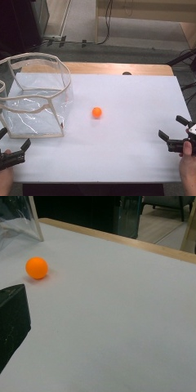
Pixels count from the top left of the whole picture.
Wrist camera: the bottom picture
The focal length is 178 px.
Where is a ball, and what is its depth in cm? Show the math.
Pixel: (36, 268)
Opposite edges: (36, 256), (36, 279)
Span in pixels = 279 - 256 = 23 px
True span ≈ 4.2 cm
Depth = focal length * true span / span in pixels = 178 * 4.2 / 23 = 32.5 cm
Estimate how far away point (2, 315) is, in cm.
6.8
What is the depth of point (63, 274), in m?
0.35
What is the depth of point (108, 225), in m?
1.80
